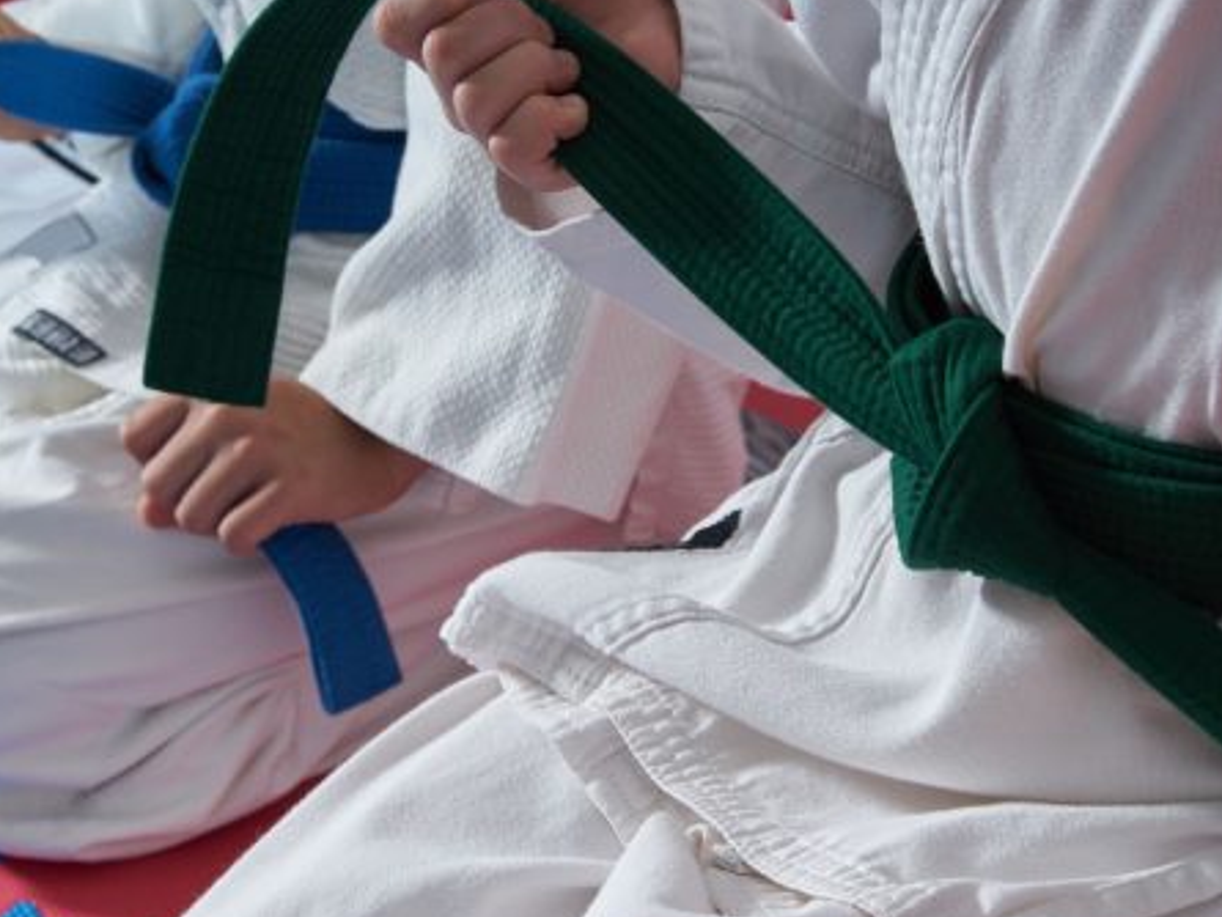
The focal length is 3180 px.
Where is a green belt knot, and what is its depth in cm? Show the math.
Location: (967, 465)
Edges: (929, 330), (1003, 580)
Apparent size = sqrt((1003 - 929)^2 + (580 - 330)^2) = 261 px
Actual size ≈ 8.0 cm
Depth = focal length * actual size / apparent size = 3180 * 8.0 / 261 = 97.5 cm
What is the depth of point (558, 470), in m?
1.25
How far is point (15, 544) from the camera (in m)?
1.35
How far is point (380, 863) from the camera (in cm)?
106.8
